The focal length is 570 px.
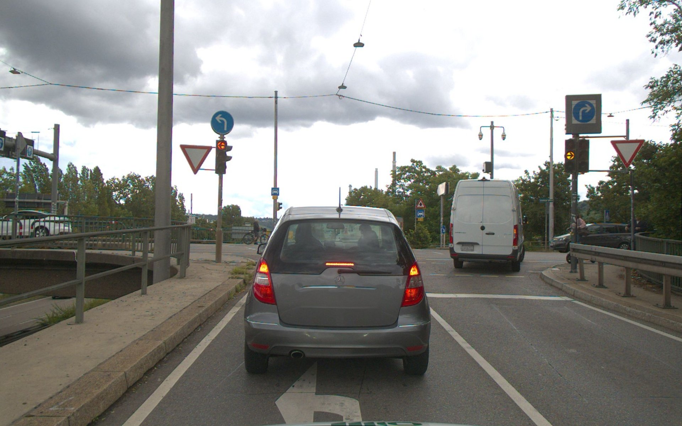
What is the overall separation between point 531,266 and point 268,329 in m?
15.3

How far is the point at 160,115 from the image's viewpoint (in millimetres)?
11517

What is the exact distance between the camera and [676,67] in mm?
19471

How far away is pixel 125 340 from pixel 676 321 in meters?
7.28

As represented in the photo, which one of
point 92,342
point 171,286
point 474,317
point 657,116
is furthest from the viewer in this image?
point 657,116

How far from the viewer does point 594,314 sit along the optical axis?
9.27m

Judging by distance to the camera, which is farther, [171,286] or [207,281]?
[207,281]

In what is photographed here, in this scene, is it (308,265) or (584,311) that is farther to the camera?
(584,311)

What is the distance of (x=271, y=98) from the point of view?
46501 millimetres

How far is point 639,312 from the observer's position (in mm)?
9052

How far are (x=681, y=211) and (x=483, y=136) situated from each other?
14.7 m

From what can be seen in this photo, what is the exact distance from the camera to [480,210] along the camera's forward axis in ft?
53.0

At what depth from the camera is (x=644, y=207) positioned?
17.0 metres

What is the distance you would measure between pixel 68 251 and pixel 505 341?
13844 millimetres

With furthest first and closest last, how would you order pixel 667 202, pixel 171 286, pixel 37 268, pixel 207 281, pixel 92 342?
pixel 37 268 → pixel 667 202 → pixel 207 281 → pixel 171 286 → pixel 92 342

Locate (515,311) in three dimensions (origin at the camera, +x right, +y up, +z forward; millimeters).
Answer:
(2763, -1578, 9349)

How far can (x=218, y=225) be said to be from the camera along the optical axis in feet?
126

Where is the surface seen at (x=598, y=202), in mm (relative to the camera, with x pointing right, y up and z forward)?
(22063, 583, 50238)

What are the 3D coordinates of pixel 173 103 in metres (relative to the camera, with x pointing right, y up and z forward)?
(-3.51, 2.05, 11.63)

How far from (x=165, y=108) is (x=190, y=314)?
5460 mm

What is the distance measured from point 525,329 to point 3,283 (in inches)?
650

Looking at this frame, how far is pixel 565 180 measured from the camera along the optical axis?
4976 centimetres

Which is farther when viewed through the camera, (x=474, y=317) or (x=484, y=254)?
(x=484, y=254)
